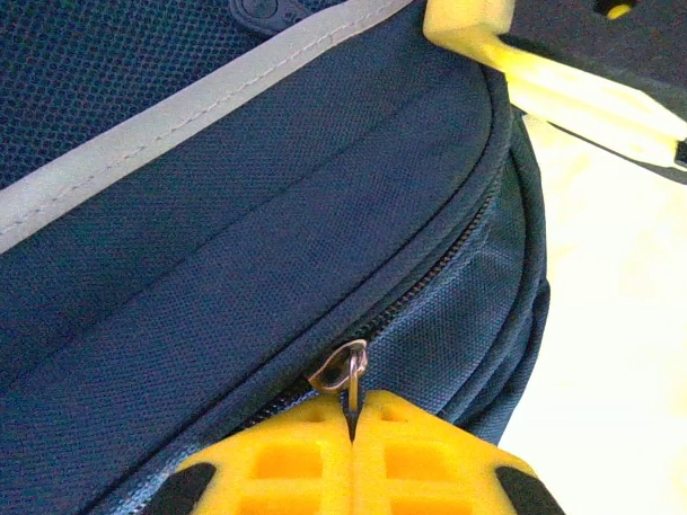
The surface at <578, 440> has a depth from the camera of 21.5 cm.
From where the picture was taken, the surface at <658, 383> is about 22.7 cm away.
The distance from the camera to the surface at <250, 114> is 9.7 cm.
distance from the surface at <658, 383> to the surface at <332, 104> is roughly 23.2 cm
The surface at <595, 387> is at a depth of 22.1 cm.
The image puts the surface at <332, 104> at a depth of 10.0 cm.
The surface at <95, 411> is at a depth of 7.7 cm.
